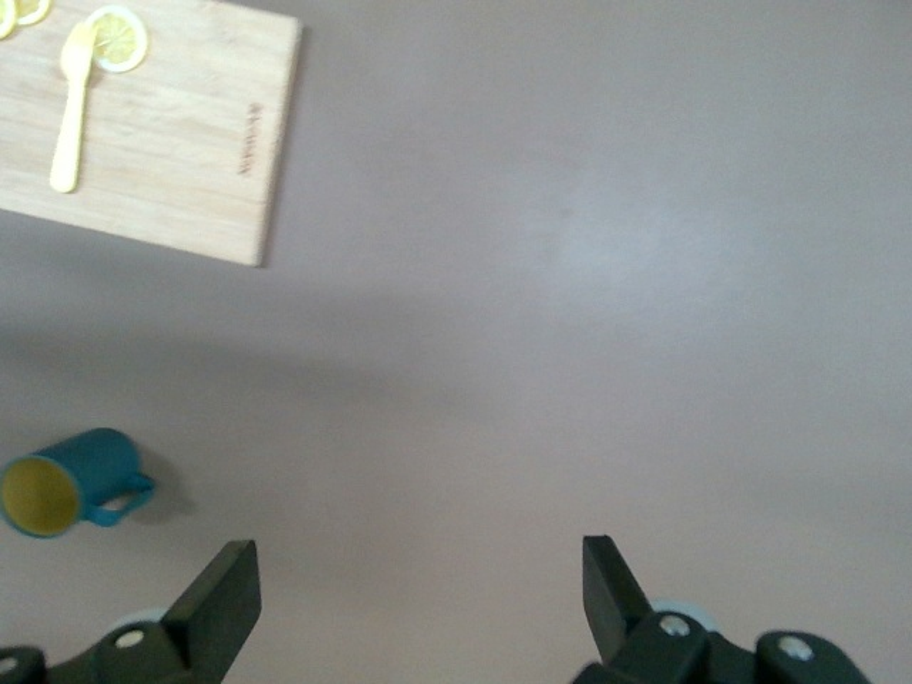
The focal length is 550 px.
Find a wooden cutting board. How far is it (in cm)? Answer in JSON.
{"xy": [181, 138], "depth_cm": 52.4}
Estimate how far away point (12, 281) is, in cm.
57.5
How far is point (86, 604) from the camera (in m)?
0.637
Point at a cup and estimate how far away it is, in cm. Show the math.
Position in the image: (83, 478)
Endpoints: (57, 444), (86, 519)
Apparent size = sqrt((86 - 57)^2 + (519 - 444)^2) = 80 px
Real size ≈ 7.7 cm
Distance = focal length * real size / apparent size = 550 * 7.7 / 80 = 52.9 cm
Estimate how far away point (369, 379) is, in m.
0.573
